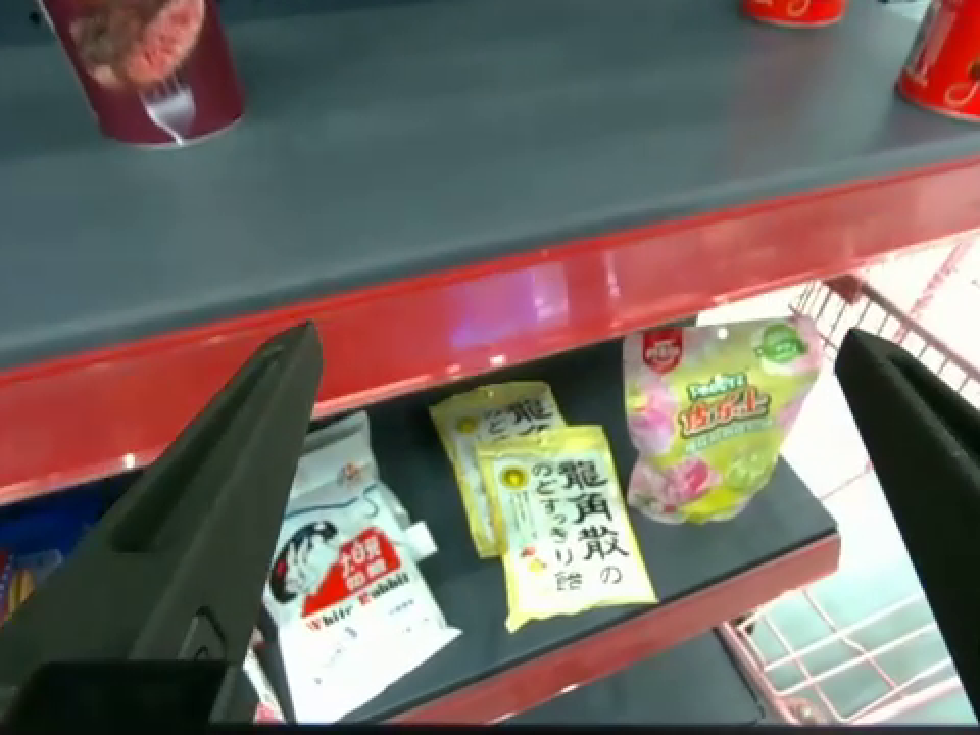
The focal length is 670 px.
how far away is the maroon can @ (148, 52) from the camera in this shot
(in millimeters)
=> 270 mm.
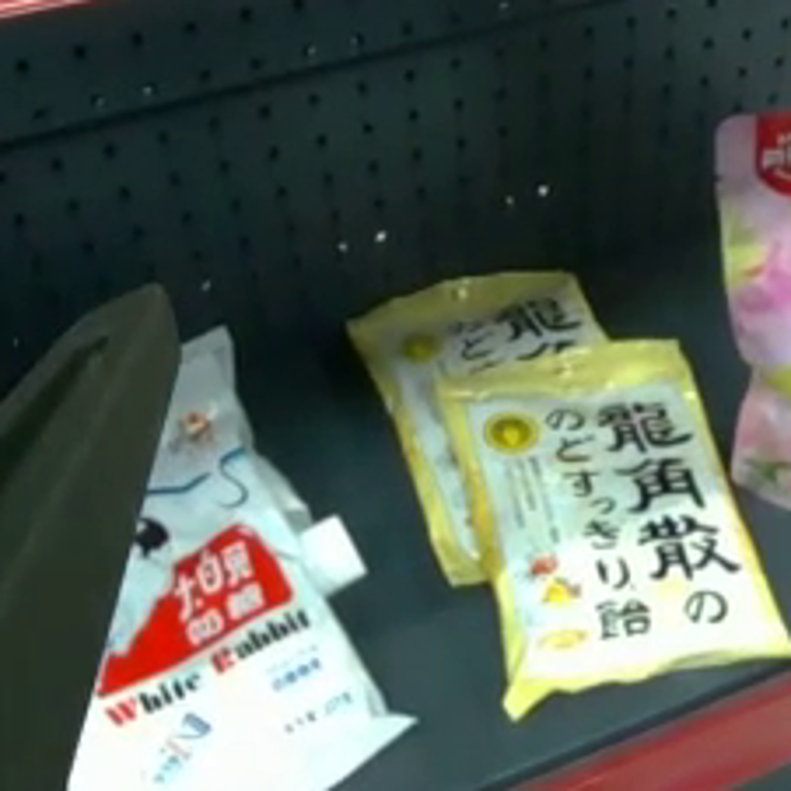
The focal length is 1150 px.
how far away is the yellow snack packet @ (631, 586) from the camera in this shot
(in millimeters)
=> 508 mm.
